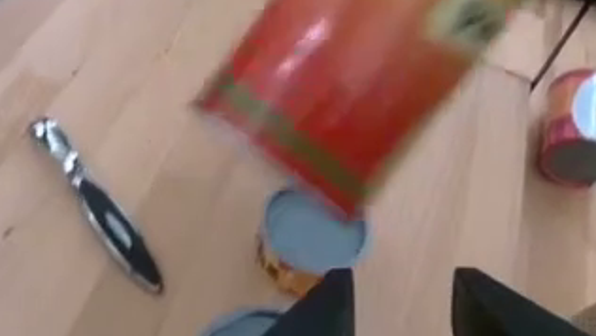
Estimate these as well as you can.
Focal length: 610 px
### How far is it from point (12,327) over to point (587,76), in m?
~0.471 m

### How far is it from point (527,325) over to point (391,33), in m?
~0.115 m

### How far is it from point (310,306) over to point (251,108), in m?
~0.106 m

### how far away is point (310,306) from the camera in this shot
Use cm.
~8.6 cm

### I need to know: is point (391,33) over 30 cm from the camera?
no

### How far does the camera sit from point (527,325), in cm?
~7.8 cm

